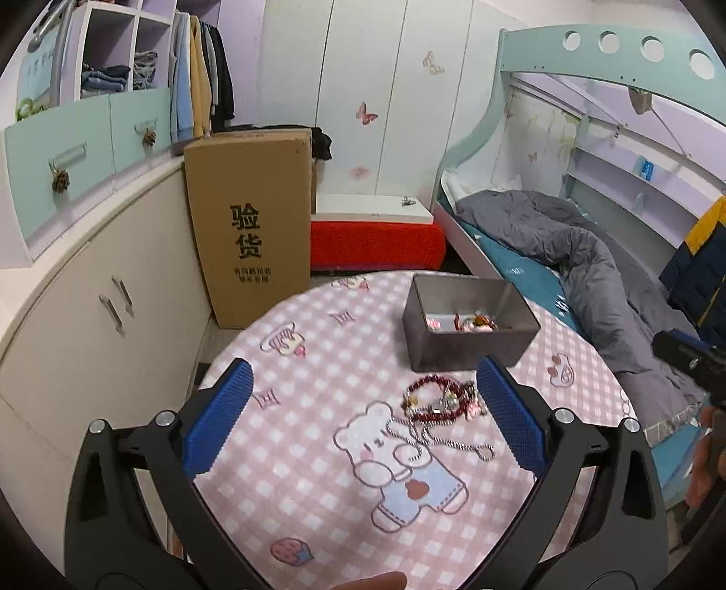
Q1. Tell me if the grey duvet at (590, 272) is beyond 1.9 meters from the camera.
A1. nope

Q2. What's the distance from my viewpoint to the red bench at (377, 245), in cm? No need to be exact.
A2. 146

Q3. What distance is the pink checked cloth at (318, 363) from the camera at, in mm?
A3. 290

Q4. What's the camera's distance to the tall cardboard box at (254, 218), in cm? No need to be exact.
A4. 91

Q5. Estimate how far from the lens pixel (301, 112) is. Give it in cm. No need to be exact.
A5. 130

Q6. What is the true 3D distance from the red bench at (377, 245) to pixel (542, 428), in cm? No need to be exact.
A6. 142

